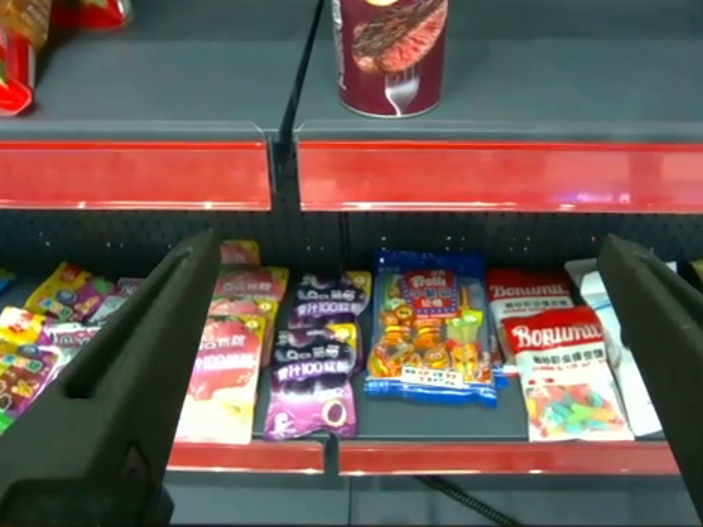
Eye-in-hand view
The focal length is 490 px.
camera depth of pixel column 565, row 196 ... 271 mm
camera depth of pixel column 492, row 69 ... 331 mm
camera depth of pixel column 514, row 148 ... 264 mm
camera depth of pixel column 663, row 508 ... 815 mm
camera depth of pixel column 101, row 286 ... 746 mm
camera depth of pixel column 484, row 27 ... 386 mm
